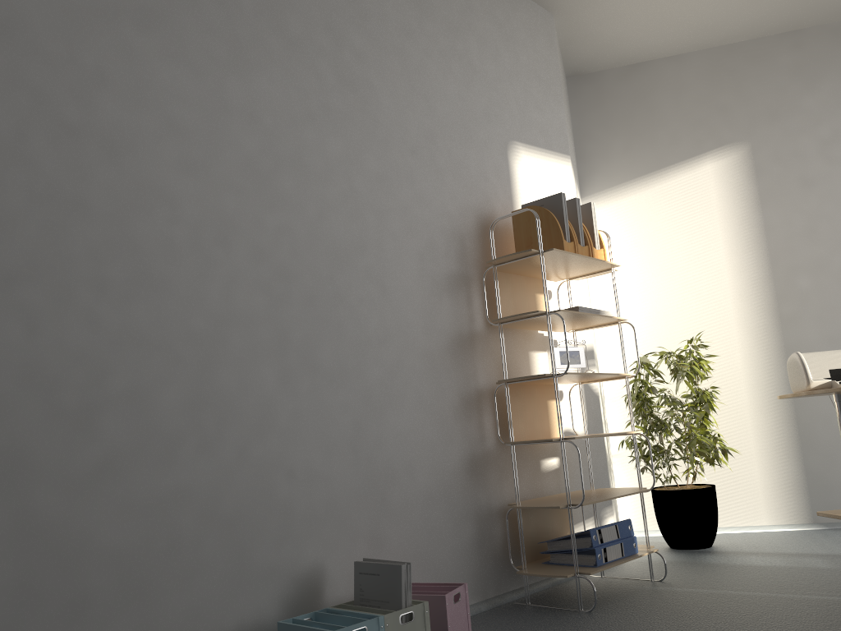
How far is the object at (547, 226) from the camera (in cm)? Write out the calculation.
Endpoints: (514, 242), (573, 242)
Physical size ~ 26.0 cm
Size in the image = 573 - 514 = 59 px
Focal length ~ 730 px
Distance = focal length * physical size / size in the image = 730 * 26.0 / 59 = 321.7 cm
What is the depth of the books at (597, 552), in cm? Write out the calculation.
Endpoints: (548, 563), (637, 546)
Physical size ~ 37.3 cm
Size in the image = sqrt((637 - 548)**2 + (563 - 546)**2) = 91 px
Distance = focal length * physical size / size in the image = 730 * 37.3 / 91 = 299.2 cm
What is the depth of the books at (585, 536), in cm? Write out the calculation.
Endpoints: (547, 550), (632, 528)
Physical size ~ 36.3 cm
Size in the image = sqrt((632 - 547)**2 + (550 - 528)**2) = 88 px
Distance = focal length * physical size / size in the image = 730 * 36.3 / 88 = 301.1 cm
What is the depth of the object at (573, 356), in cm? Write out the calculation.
Endpoints: (553, 357), (594, 357)
Physical size ~ 17.4 cm
Size in the image = 594 - 553 = 41 px
Distance = focal length * physical size / size in the image = 730 * 17.4 / 41 = 309.8 cm
